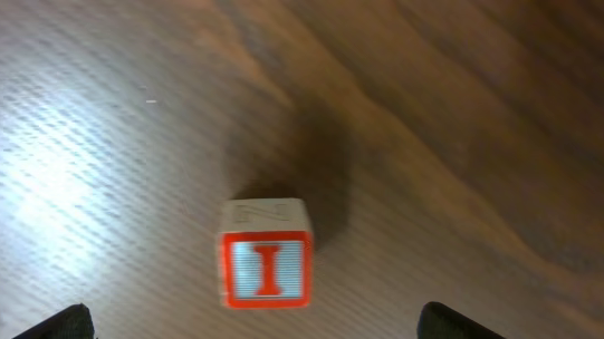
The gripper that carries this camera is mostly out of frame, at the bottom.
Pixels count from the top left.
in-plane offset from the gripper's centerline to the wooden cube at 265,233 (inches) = right: 0.2; up: 0.5
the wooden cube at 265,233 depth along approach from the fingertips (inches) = 1.2
